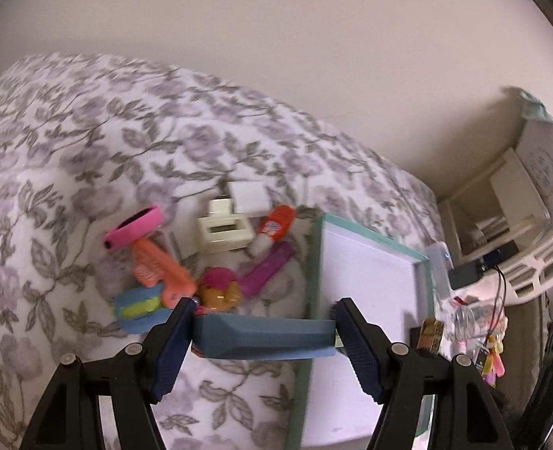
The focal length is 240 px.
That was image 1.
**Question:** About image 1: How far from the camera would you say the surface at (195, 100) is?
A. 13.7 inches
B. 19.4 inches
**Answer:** A.

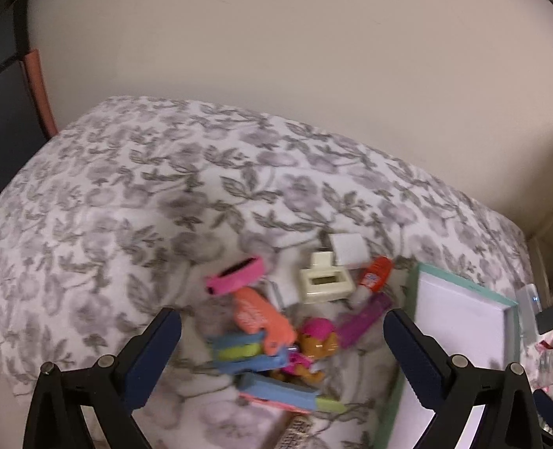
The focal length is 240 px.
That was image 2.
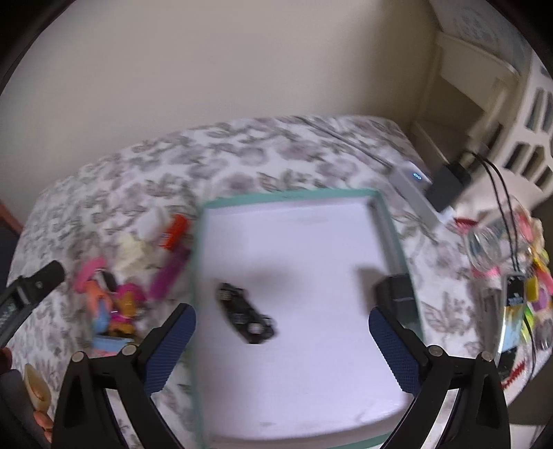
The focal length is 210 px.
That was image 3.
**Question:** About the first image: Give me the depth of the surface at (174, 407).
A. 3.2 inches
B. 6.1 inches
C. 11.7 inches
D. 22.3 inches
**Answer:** B.

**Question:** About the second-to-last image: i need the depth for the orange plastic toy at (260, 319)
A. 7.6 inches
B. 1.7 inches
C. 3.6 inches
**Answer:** A.

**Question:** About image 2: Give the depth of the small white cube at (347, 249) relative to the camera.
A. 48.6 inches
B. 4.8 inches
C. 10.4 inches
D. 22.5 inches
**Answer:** C.

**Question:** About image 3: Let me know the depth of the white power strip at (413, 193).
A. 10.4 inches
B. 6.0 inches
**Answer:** A.

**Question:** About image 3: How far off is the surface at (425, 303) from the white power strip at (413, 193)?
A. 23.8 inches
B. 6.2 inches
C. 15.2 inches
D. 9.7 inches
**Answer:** B.

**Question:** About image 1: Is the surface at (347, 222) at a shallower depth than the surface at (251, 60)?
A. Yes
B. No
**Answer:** A.

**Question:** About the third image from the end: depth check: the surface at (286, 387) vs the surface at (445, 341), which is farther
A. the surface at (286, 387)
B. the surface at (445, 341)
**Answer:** B.

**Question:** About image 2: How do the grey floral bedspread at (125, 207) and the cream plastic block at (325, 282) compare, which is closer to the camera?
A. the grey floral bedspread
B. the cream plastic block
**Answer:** B.

